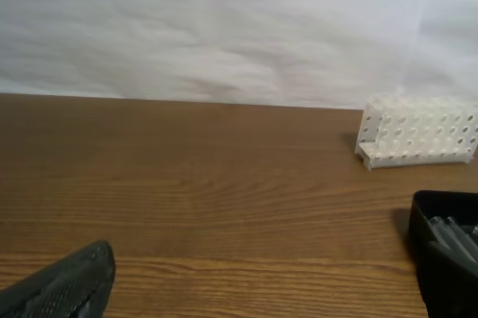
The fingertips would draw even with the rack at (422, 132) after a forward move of 34 cm.
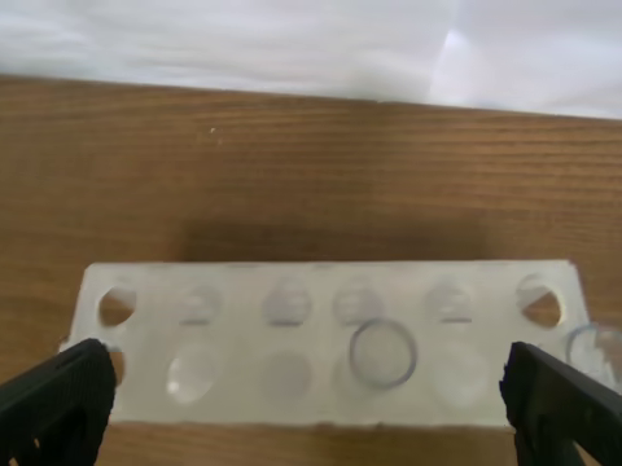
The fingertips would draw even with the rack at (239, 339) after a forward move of 3 cm.
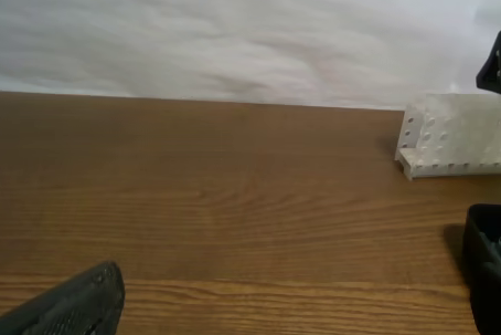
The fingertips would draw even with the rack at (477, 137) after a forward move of 34 cm.
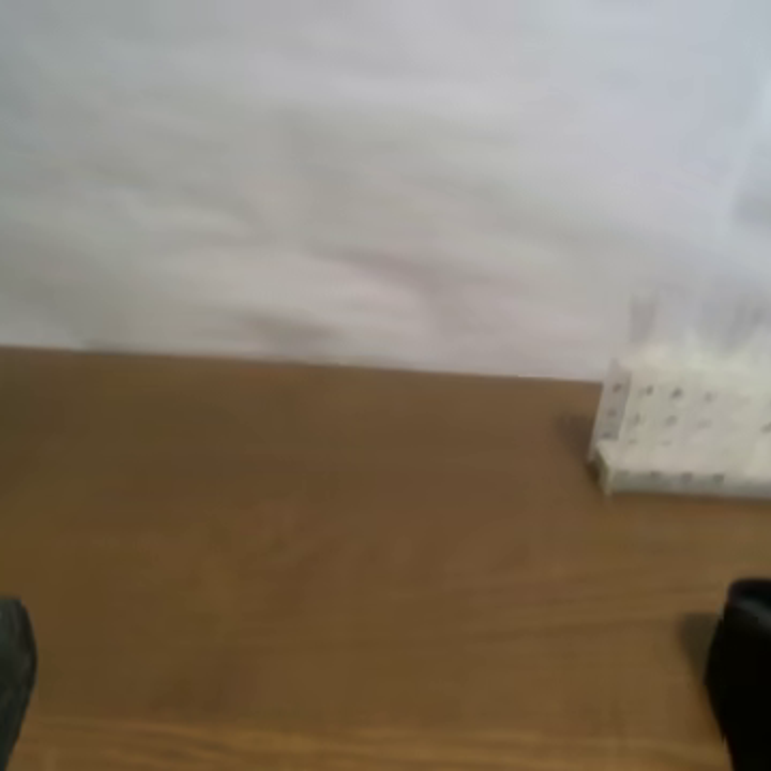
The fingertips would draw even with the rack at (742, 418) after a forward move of 32 cm.
